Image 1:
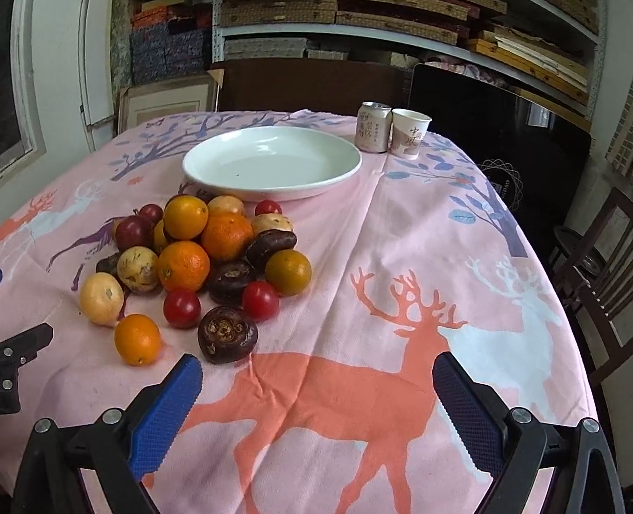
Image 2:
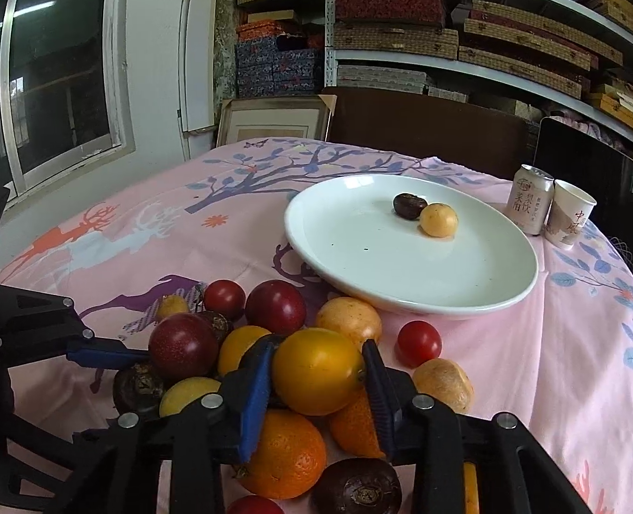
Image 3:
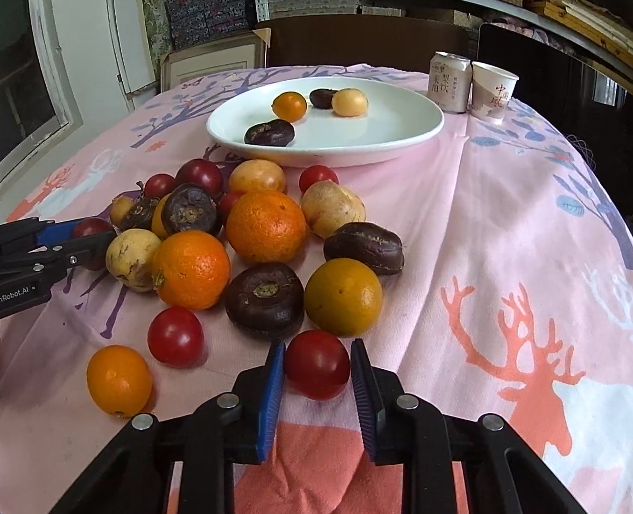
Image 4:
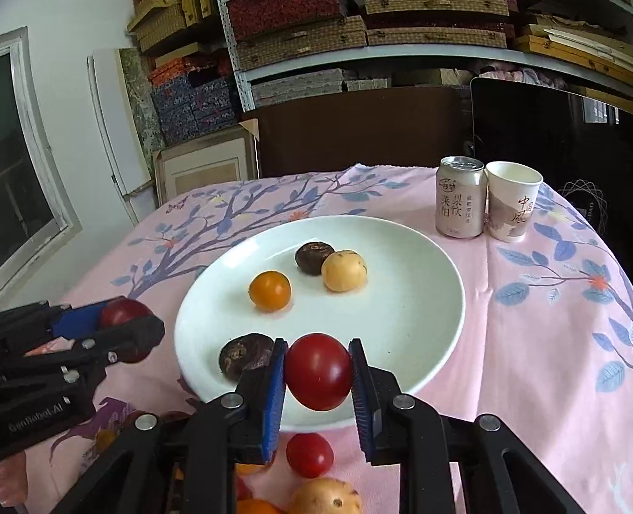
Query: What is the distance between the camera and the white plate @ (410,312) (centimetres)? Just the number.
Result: 23.9
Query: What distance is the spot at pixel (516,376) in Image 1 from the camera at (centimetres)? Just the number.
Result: 17.4
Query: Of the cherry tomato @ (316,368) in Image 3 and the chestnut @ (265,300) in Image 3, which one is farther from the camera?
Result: chestnut
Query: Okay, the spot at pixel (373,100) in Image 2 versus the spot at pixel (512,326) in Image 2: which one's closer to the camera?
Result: spot at pixel (512,326) in Image 2
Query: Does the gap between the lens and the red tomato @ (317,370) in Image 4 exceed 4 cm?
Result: Yep
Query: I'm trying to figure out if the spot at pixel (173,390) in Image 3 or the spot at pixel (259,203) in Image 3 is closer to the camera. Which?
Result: spot at pixel (173,390) in Image 3
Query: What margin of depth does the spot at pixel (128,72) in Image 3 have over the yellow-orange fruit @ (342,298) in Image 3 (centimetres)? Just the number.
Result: 90.6
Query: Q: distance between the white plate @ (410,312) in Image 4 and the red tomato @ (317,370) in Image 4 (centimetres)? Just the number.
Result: 16.1
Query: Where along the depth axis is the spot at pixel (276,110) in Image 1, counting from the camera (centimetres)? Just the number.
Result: 121.7
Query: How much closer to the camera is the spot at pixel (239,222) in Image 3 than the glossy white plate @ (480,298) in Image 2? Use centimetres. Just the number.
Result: 6.3
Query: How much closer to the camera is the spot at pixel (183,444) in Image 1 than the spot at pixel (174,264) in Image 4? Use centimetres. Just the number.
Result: 26.5
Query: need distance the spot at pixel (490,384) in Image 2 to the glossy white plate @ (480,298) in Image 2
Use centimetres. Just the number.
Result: 8.2
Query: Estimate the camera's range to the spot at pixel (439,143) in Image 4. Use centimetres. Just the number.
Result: 95.5
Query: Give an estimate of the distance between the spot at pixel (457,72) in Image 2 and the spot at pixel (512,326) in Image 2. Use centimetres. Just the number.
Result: 116.3
